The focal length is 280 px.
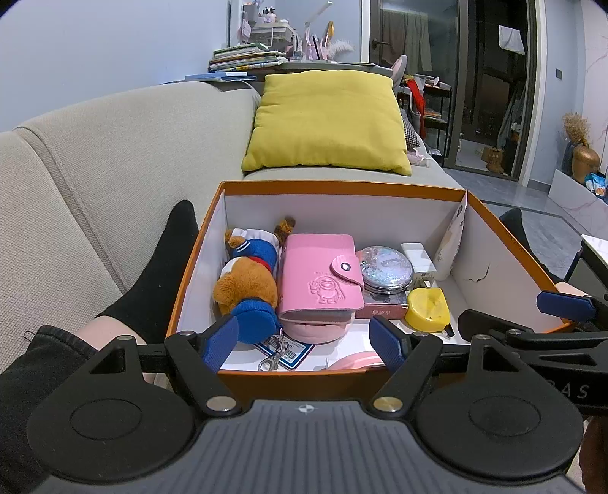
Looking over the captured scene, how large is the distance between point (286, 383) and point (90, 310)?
254 millimetres

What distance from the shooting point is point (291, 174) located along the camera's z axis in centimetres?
66.7

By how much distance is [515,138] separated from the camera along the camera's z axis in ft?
7.213

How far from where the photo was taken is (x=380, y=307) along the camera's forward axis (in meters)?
0.276

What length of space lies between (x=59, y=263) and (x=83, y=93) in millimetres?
443

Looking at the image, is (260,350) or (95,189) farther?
(95,189)

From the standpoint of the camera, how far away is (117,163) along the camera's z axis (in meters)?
0.323

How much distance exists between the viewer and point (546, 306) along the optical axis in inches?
6.38

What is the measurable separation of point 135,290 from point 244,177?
0.512 meters

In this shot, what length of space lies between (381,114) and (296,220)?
1.852 ft

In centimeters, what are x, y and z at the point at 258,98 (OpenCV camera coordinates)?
(-16.8, -56.5, 92.4)

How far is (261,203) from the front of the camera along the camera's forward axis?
0.972 ft

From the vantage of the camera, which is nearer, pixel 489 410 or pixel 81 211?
pixel 489 410

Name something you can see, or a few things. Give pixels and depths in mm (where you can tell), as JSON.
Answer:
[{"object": "round glitter mirror", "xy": [386, 268]}, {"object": "beige sofa", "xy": [95, 160], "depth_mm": 289}, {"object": "yellow cushion", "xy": [327, 122], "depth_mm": 699}, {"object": "plush bear", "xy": [249, 281], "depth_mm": 235}, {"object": "orange box", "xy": [342, 187], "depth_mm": 294}, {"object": "pink wallet", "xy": [321, 277], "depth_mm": 259}]

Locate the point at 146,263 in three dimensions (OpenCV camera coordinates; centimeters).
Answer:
(-21.4, 1.2, 34.6)

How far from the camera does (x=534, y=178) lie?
6.605 feet

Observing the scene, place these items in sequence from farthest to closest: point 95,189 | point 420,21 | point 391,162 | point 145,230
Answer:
point 420,21, point 391,162, point 145,230, point 95,189

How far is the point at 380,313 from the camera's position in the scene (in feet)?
0.918
